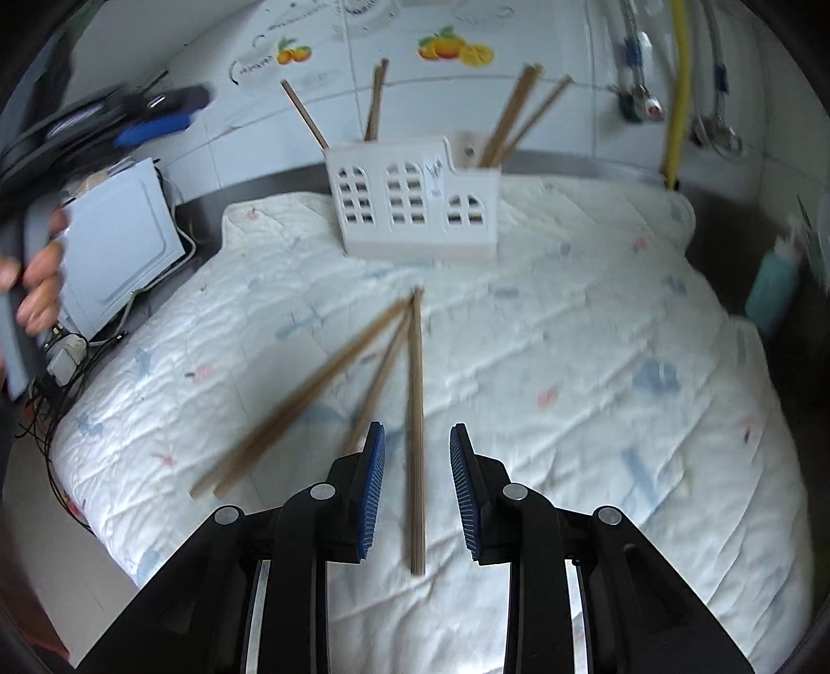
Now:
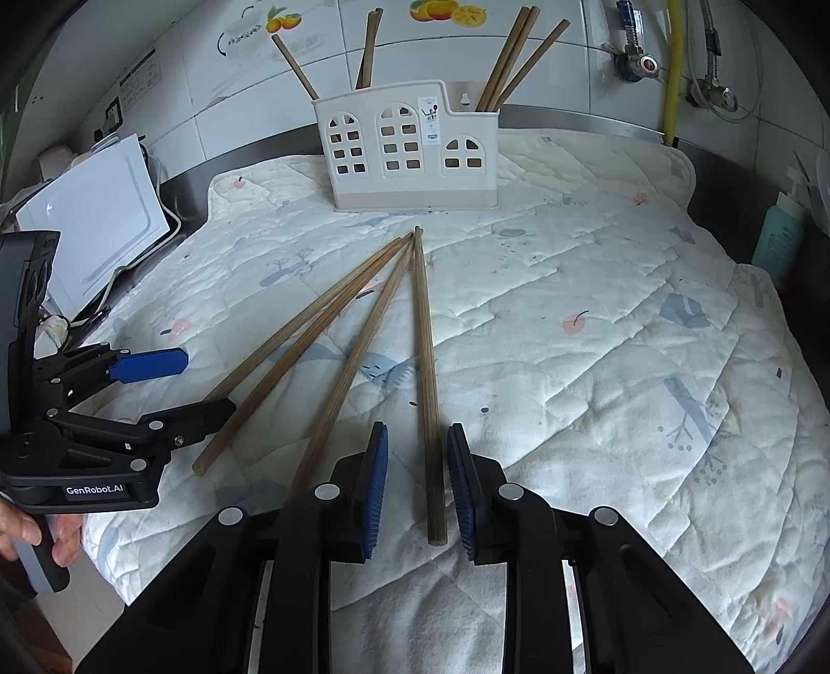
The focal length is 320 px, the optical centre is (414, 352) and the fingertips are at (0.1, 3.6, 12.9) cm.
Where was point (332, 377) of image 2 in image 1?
[341, 440]
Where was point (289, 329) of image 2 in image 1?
[304, 388]
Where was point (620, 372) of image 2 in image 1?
[581, 444]
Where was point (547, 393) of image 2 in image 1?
[514, 463]
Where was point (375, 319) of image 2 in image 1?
[378, 387]
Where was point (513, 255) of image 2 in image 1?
[504, 321]
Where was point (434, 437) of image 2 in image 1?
[419, 495]
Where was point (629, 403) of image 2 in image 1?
[582, 474]
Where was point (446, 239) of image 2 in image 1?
[445, 299]
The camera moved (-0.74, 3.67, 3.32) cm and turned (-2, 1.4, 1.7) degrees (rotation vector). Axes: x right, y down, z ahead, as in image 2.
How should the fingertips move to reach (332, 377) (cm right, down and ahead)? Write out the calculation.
Same point in image 1: (341, 440)
Lens distortion: small
With the camera's turn undone = (341, 440) rotated by (2, -1.4, -1.7) degrees = (336, 431)
Parallax in y = 431 - 377 = 54 px
Pixels from centre = 431 - 352 = 79 px
Depth = (focal length × move down - pixels from centre × move ahead) / parallax = (320 × 3.67 - 79 × 3.32) / 54 = (1174.4 - 262.28) / 54 = 912.12 / 54 = 16.9 cm
Right of the camera = (x - centre x) × depth / focal length = (332 - 414) × 16.9 / 320 = -4.3 cm
Down from the camera = (y - centre y) × depth / focal length = (377 - 352) × 16.9 / 320 = 1.3 cm
From the fingertips = (right, down, depth) - fingertips = (-4.3, 1.3, 16.9) - (0.1, 3.6, 12.9) = (-4.4, -2.3, 4.0) cm
Between the fingers? no
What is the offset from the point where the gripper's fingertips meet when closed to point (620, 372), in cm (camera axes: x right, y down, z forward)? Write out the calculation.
Same point in image 1: (581, 444)
Lens distortion: too large to triangulate
Estimated depth ≈ 13.8 cm
Right of the camera ≈ 10.5 cm
Down from the camera ≈ 1.0 cm
From the fingertips = (right, down, depth) - fingertips = (10.5, 1.0, 13.8) - (0.1, 3.6, 12.9) = (10.4, -2.6, 0.9) cm
Between the fingers? no
